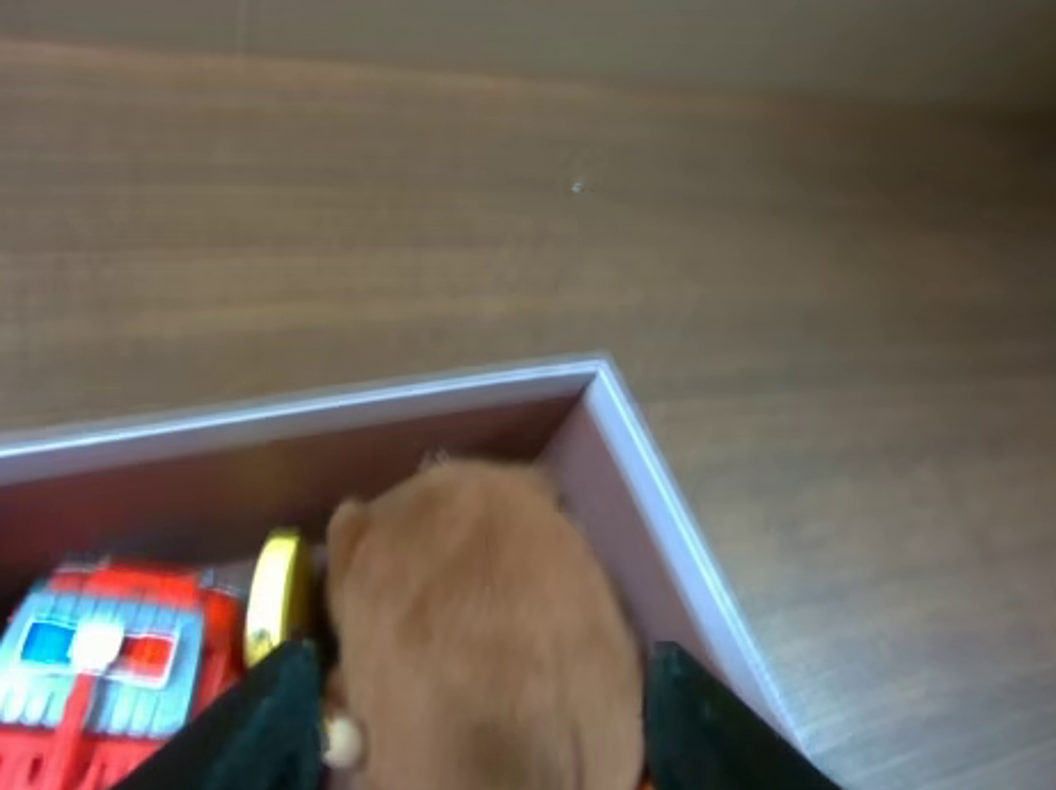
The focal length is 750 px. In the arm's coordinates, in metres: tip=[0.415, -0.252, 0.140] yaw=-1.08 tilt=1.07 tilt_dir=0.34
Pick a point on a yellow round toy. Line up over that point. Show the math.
Yellow round toy: pixel (278, 601)
Where the gripper would land: (369, 782)
Offset right in the picture ≈ -0.027 m
Offset up in the picture ≈ 0.043 m
Picture right, in the arm's axes = (cos(yaw), sin(yaw)) = (cos(-1.08), sin(-1.08)) = (0.471, -0.882)
Picture up, in the arm's axes = (-sin(yaw), cos(yaw)) = (0.882, 0.471)
Move = offset right * picture right + offset up * picture up = -0.027 * (0.471, -0.882) + 0.043 * (0.882, 0.471) = (0.025, 0.044) m
Goal = tip + move = (0.415, -0.252) + (0.025, 0.044) = (0.440, -0.208) m
Length of the move = sqrt(0.025^2 + 0.044^2) = 0.051 m
Lined up before moving (within 0.02 m)? 0.051 >= 0.02, so no
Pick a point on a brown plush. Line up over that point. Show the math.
Brown plush: pixel (486, 642)
Where the gripper would land: (369, 782)
Offset right in the picture ≈ 0.021 m
Offset up in the picture ≈ 0.027 m
Picture right, in the arm's axes = (cos(yaw), sin(yaw)) = (cos(-1.08), sin(-1.08)) = (0.471, -0.882)
Picture up, in the arm's axes = (-sin(yaw), cos(yaw)) = (0.882, 0.471)
Move = offset right * picture right + offset up * picture up = 0.021 * (0.471, -0.882) + 0.027 * (0.882, 0.471) = (0.034, -0.006) m
Goal = tip + move = (0.415, -0.252) + (0.034, -0.006) = (0.449, -0.258) m
Length of the move = sqrt(0.034^2 + (-0.006)^2) = 0.035 m
Lined up before moving (within 0.02 m)? 0.035 >= 0.02, so no
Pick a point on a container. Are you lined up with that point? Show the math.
Container: pixel (211, 424)
Where the gripper would land: (369, 782)
Offset right in the picture ≈ -0.048 m
Offset up in the picture ≈ 0.069 m
Picture right, in the arm's axes = (cos(yaw), sin(yaw)) = (cos(-1.08), sin(-1.08)) = (0.471, -0.882)
Picture up, in the arm's axes = (-sin(yaw), cos(yaw)) = (0.882, 0.471)
Move = offset right * picture right + offset up * picture up = -0.048 * (0.471, -0.882) + 0.069 * (0.882, 0.471) = (0.038, 0.075) m
Goal = tip + move = (0.415, -0.252) + (0.038, 0.075) = (0.453, -0.177) m
Length of the move = sqrt(0.038^2 + 0.075^2) = 0.084 m
Lined up (within 0.02 m)? 0.084 >= 0.02, so no
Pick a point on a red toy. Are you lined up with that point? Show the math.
Red toy: pixel (74, 685)
Where the gripper would land: (369, 782)
Offset right in the picture ≈ -0.065 m
Offset up in the picture ≈ 0.013 m
Picture right, in the arm's axes = (cos(yaw), sin(yaw)) = (cos(-1.08), sin(-1.08)) = (0.471, -0.882)
Picture up, in the arm's axes = (-sin(yaw), cos(yaw)) = (0.882, 0.471)
Move = offset right * picture right + offset up * picture up = -0.065 * (0.471, -0.882) + 0.013 * (0.882, 0.471) = (-0.019, 0.063) m
Goal = tip + move = (0.415, -0.252) + (-0.019, 0.063) = (0.396, -0.189) m
Length of the move = sqrt((-0.019)^2 + 0.063^2) = 0.066 m
Lined up (within 0.02 m)? 0.066 >= 0.02, so no
